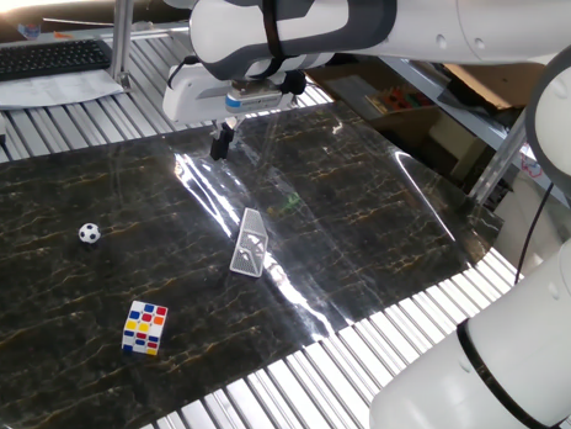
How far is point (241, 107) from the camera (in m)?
0.803
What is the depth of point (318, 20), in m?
0.480
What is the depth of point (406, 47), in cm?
46.2
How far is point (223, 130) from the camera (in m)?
0.831
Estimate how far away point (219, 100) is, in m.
0.769
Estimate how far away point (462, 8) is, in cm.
41.3
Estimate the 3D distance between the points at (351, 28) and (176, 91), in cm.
32.5
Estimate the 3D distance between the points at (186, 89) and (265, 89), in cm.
13.3
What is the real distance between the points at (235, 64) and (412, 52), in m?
0.189
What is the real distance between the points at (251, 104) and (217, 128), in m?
0.063
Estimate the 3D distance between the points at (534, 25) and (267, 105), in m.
0.481
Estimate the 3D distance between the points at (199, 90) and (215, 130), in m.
0.102
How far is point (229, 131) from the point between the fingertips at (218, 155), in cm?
5.4
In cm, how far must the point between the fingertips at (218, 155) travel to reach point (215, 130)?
5.6
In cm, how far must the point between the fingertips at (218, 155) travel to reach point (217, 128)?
6.3
